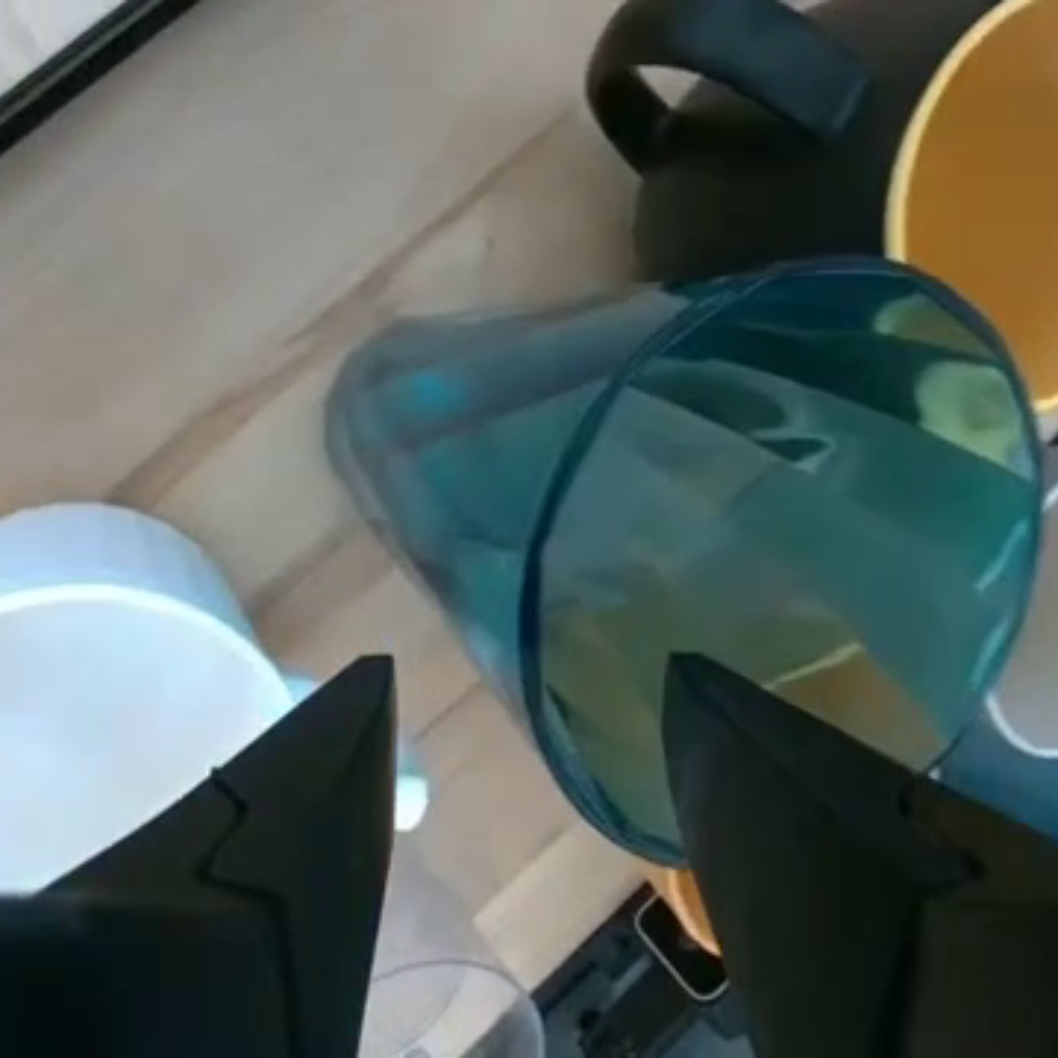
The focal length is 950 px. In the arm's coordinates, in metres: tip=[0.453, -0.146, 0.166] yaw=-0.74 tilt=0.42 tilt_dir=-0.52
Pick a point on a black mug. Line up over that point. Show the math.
Black mug: at (959, 136)
Where the gripper would land: (482, 659)
Gap right in the image ≈ 0.169 m
Gap up in the image ≈ 0.083 m
Image right, in the arm's axes = (cos(yaw), sin(yaw)) = (cos(-0.74), sin(-0.74)) = (0.738, -0.674)
Image up, in the arm's axes = (-sin(yaw), cos(yaw)) = (0.674, 0.738)
Move = gap right × image right + gap up × image up = 0.169 × (0.738, -0.674) + 0.083 × (0.674, 0.738) = (0.181, -0.053) m
New position = tip + move = (0.453, -0.146) + (0.181, -0.053) = (0.634, -0.199) m
Distance to move = √(0.181² + (-0.053)²) = 0.189 m
Lined up before moving (within 0.02 m)? 0.189 ≥ 0.02, so no
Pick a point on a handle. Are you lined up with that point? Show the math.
Handle: at (765, 48)
Where the gripper would land: (482, 659)
Gap right in the image ≈ 0.091 m
Gap up in the image ≈ 0.092 m
Image right, in the arm's axes = (cos(yaw), sin(yaw)) = (cos(-0.74), sin(-0.74)) = (0.738, -0.674)
Image up, in the arm's axes = (-sin(yaw), cos(yaw)) = (0.674, 0.738)
Move = gap right × image right + gap up × image up = 0.091 × (0.738, -0.674) + 0.092 × (0.674, 0.738) = (0.129, 0.007) m
New position = tip + move = (0.453, -0.146) + (0.129, 0.007) = (0.582, -0.139) m
Distance to move = √(0.129² + 0.007²) = 0.129 m
Lined up (within 0.02 m)? 0.129 ≥ 0.02, so no
